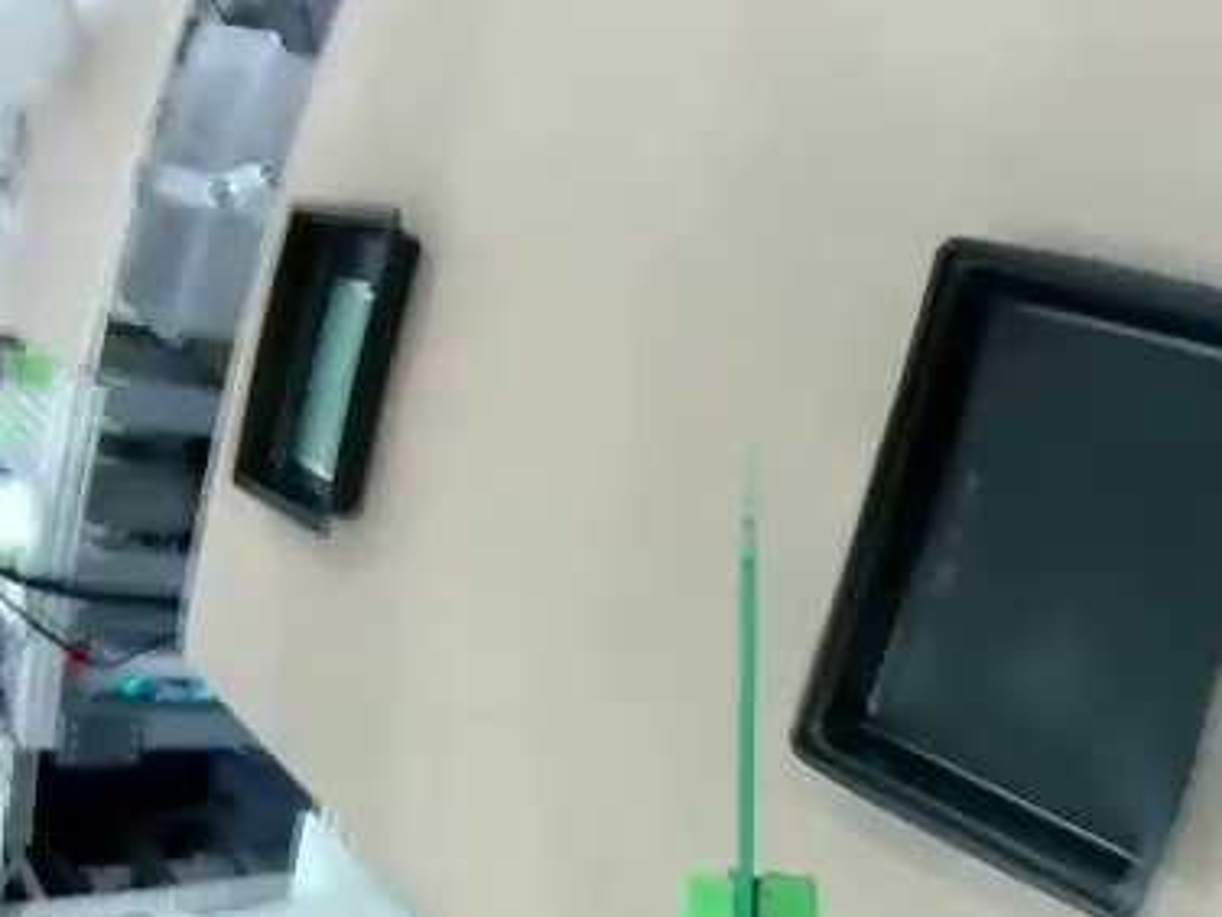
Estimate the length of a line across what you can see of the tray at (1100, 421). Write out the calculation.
Real span ~ 18.8 cm
Edge pixels: (970, 849), (1144, 273)
Apparent span = sqrt((1144 - 970)**2 + (849 - 273)**2) = 602 px
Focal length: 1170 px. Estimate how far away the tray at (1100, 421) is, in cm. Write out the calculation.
Depth = focal length * real span / apparent span = 1170 * 18.8 / 602 = 36.5 cm
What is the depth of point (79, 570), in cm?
161.5
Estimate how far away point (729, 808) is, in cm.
46.8
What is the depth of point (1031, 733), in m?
0.380
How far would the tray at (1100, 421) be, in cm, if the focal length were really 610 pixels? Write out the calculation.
Depth = focal length * real span / apparent span = 610 * 18.8 / 602 = 19.0 cm
